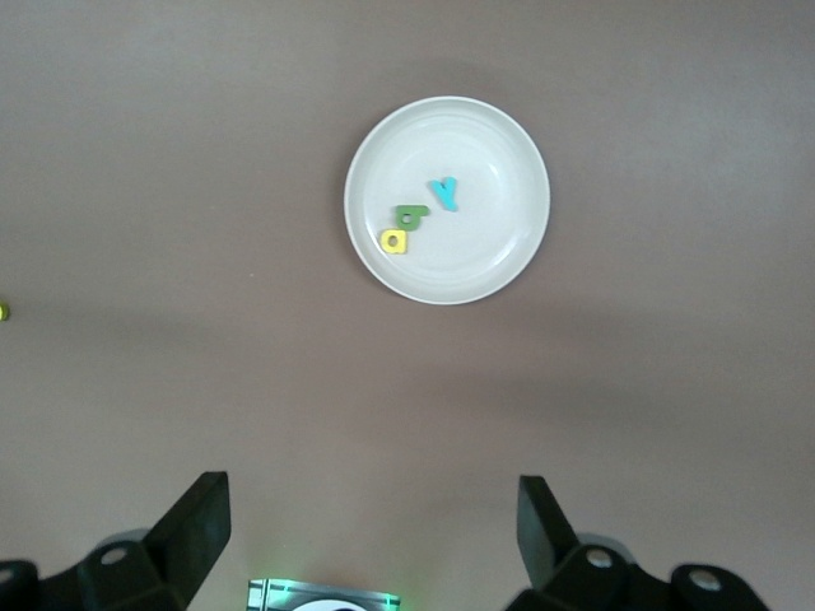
**Question:** Is the target, the beige plate at (489,248), left or right of where the fingers are?
**Answer:** I'm going with right.

**Question:** tcp to the beige plate at (489,248) along the approach axis, how far
In millimetres, please.
**Answer:** 352mm more.

**Question:** How much should the hand move up or down, in its own frame, to line up with the beige plate at (489,248) (millimetres)?
**Answer:** Approximately 80mm up.

